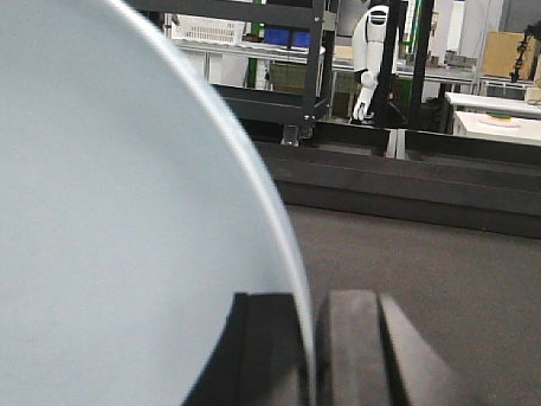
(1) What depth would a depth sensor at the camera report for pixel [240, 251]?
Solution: 13.0 centimetres
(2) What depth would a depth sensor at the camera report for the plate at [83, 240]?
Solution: 15.6 centimetres
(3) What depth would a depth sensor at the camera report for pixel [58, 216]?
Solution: 15.7 centimetres
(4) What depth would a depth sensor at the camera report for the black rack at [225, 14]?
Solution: 169.0 centimetres
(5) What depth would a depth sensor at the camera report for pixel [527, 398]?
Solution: 55.4 centimetres
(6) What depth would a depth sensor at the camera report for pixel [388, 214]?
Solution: 101.4 centimetres
